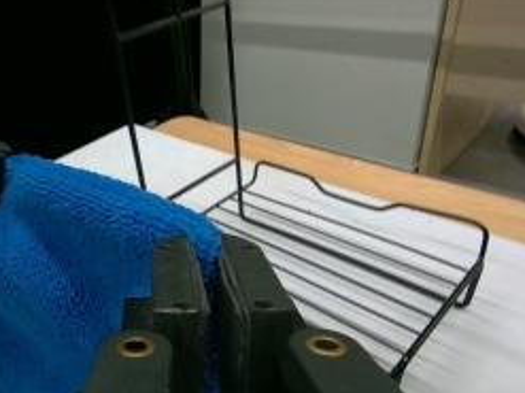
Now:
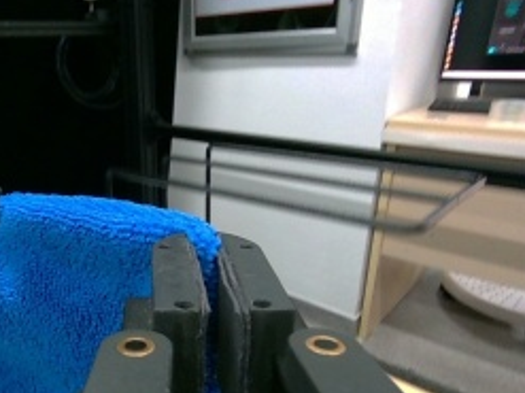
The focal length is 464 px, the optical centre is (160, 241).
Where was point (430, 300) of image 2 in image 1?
[500, 146]
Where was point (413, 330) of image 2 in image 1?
[477, 178]
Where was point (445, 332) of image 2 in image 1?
[514, 177]
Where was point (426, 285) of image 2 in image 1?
[496, 131]
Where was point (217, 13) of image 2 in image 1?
out of view
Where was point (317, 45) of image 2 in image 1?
out of view
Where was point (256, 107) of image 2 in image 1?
out of view
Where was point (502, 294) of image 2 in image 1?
out of view
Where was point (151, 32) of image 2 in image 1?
out of view
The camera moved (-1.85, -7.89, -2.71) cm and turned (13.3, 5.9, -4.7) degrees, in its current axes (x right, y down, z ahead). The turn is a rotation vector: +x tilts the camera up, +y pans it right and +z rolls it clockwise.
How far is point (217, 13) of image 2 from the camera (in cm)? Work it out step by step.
Match in image 1: out of view, so can't triangulate
Depth by eye: about 156.2 cm
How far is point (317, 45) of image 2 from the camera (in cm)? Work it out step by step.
Match in image 1: out of view, so can't triangulate
Depth by eye: about 135.2 cm
